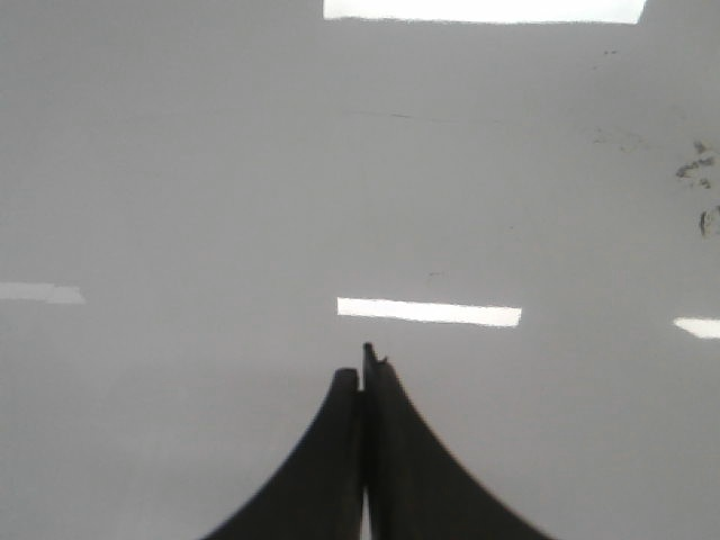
the spot at (57, 435) range from camera: 0.329 metres
the spot at (569, 448) range from camera: 0.309 metres
the spot at (371, 78) range from camera: 0.344 metres
the spot at (30, 298) range from camera: 0.343 metres
the spot at (331, 210) range from camera: 0.335 metres
